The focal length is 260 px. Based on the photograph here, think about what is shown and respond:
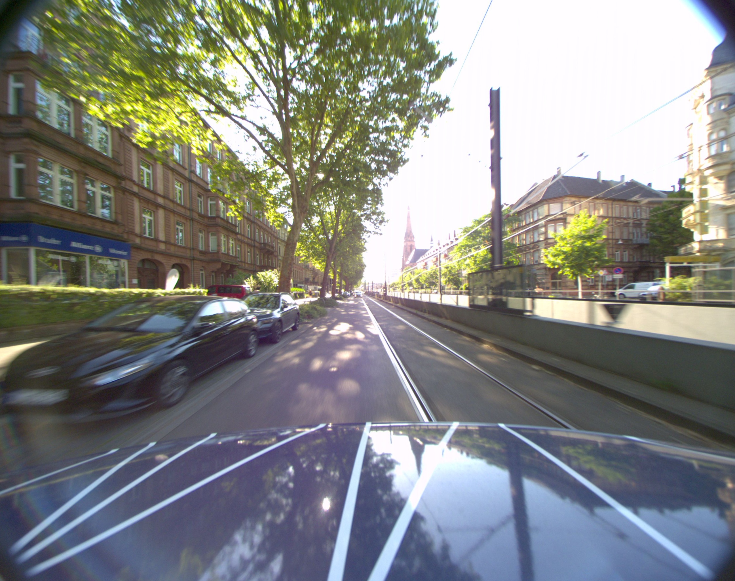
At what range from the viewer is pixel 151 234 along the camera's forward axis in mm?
20251

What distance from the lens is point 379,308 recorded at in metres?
22.6

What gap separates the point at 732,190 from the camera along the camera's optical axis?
2120 centimetres

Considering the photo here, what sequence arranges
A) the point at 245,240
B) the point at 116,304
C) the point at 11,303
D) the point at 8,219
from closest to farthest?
the point at 11,303, the point at 116,304, the point at 8,219, the point at 245,240

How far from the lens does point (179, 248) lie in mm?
22975

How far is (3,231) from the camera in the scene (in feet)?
36.7

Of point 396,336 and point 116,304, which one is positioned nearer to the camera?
point 396,336

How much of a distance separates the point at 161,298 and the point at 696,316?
21.7 m

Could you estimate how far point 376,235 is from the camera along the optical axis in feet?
105

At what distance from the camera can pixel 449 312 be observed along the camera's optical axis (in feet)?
34.8

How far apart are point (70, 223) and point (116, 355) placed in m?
16.0

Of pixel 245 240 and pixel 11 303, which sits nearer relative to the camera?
pixel 11 303

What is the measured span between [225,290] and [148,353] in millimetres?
23032

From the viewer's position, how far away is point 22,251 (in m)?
11.3

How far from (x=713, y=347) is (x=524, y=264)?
43.3 metres

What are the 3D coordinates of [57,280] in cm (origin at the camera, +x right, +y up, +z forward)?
(-1530, 63, 1267)

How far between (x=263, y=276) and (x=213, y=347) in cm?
2689

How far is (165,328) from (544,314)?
18890 mm

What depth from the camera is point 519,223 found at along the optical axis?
4877cm

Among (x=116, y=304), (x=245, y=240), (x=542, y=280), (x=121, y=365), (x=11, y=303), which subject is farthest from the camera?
(x=542, y=280)

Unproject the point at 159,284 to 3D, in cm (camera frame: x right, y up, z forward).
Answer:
(-1730, 74, 2132)

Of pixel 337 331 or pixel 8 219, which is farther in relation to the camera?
pixel 8 219

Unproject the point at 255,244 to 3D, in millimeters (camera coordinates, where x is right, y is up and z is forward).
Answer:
(-17380, 7443, 39633)
